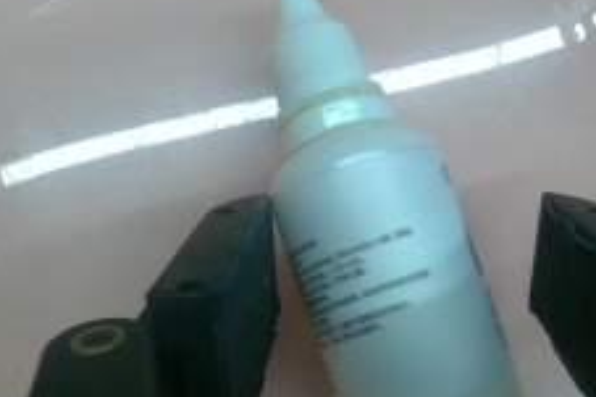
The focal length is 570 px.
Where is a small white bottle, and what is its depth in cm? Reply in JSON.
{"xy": [384, 266], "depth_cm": 8.1}
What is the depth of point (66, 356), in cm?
6.2
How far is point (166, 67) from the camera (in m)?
0.11
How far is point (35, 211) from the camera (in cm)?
10.8
